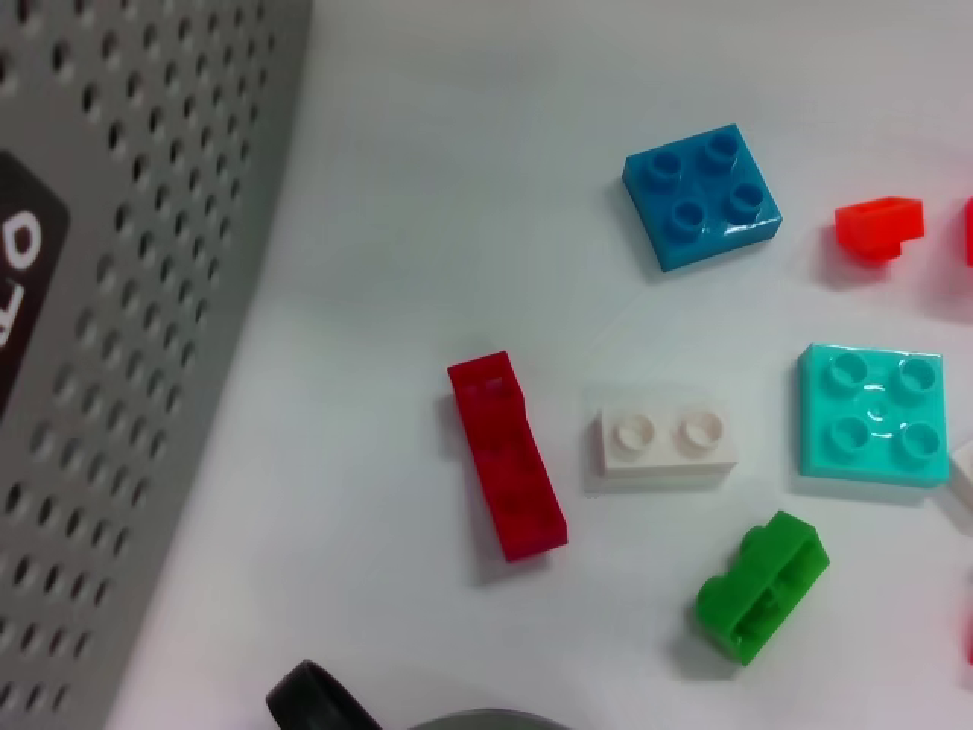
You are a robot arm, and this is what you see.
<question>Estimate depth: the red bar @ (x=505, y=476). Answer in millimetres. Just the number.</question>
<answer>219</answer>
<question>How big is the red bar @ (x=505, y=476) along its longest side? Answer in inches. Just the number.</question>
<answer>2</answer>
